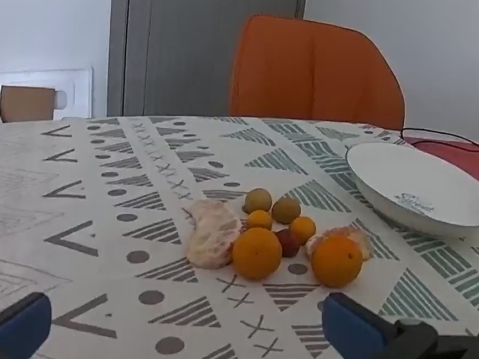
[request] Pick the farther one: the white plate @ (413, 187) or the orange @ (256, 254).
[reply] white plate
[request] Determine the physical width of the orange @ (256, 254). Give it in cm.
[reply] 3.8
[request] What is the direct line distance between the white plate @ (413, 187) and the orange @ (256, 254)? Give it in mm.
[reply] 299
